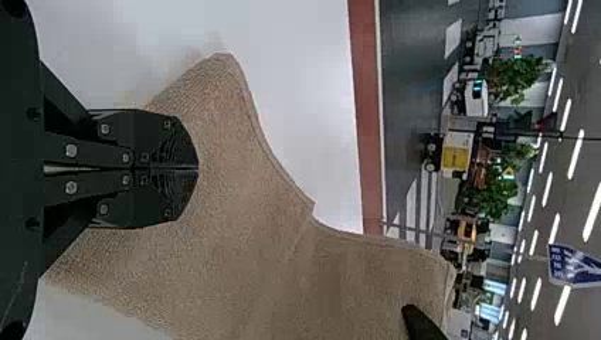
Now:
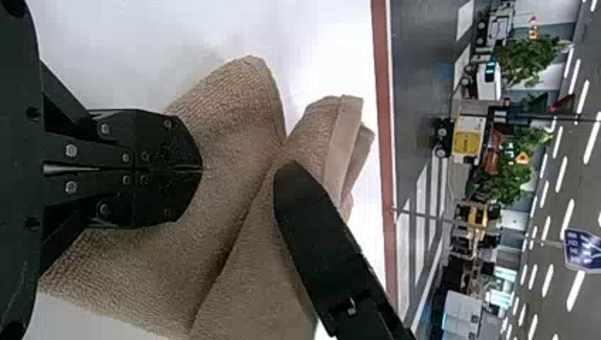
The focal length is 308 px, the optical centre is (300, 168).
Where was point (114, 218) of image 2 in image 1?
on the gripper
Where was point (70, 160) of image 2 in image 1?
on the gripper
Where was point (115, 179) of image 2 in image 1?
on the gripper
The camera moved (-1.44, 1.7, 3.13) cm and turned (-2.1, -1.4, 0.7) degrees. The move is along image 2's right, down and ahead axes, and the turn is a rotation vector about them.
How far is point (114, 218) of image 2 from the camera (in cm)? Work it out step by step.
Match in image 1: it moves with the camera, so can't triangulate
Depth ≈ 13.5 cm
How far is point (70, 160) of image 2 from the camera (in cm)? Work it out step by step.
Match in image 1: it moves with the camera, so can't triangulate
Depth ≈ 10.9 cm
